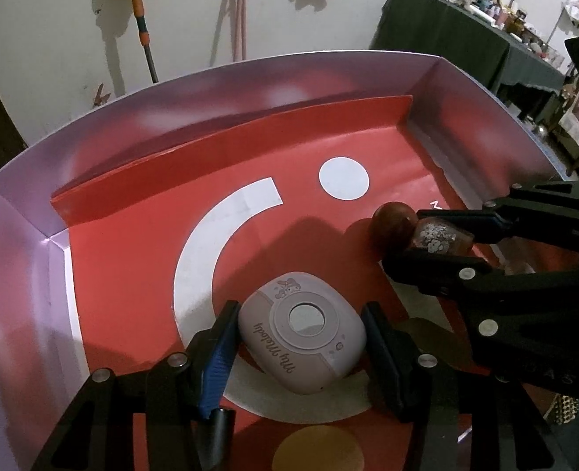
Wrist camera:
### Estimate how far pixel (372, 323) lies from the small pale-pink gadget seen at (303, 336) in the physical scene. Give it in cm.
2.8 cm

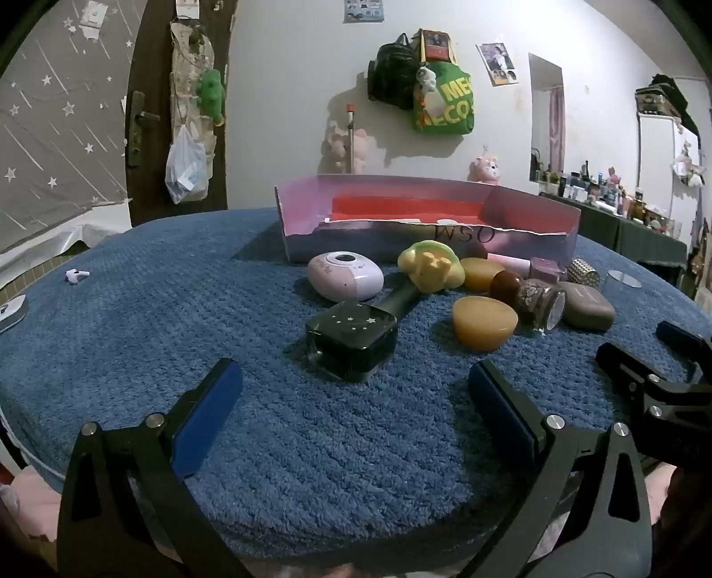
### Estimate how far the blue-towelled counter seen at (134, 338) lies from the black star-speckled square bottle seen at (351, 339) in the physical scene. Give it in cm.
13.4 cm

